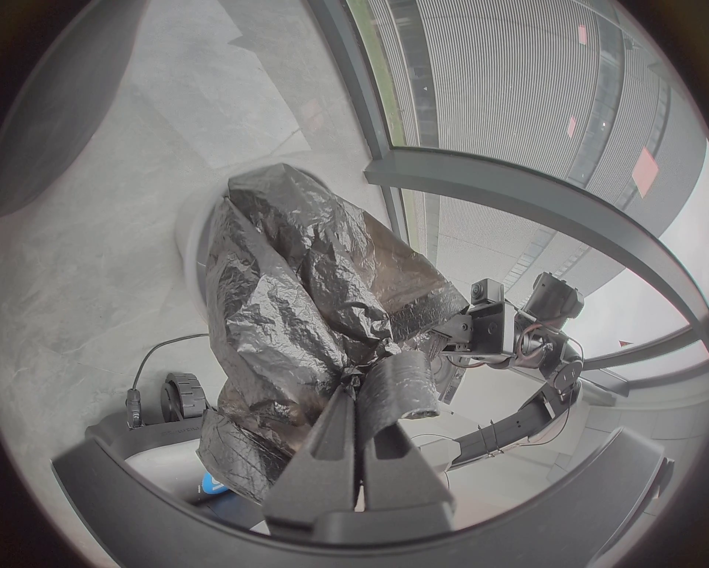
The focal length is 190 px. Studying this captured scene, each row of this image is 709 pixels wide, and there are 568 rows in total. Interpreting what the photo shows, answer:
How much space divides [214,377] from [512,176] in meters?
1.045

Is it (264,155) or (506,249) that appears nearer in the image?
(264,155)

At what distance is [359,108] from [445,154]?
1.076ft

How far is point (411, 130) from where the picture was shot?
54.5 centimetres

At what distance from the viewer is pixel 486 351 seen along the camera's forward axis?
167 mm

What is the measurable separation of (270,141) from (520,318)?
1.794 feet

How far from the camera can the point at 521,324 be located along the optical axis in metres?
0.179

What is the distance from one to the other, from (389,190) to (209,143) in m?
0.694

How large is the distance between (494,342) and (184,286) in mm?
503

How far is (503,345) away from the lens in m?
0.148

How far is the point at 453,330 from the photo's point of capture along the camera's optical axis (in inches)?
7.26

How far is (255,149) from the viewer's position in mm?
322

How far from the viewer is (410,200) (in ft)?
2.869

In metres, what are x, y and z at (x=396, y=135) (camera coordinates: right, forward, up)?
(0.156, 0.593, 0.555)

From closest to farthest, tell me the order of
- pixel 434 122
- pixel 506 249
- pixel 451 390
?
pixel 434 122
pixel 506 249
pixel 451 390

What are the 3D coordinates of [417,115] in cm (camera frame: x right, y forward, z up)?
(20.5, 47.8, 55.3)

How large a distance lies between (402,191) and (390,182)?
0.242 metres

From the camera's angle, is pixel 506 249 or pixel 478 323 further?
pixel 506 249

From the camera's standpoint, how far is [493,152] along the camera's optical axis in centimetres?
44.7

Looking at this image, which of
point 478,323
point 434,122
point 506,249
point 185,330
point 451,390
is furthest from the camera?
point 451,390

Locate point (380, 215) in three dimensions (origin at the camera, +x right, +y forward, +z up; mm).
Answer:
(125, 878, 331)

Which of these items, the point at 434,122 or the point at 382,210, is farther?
the point at 382,210

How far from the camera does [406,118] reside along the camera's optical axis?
51.0 centimetres
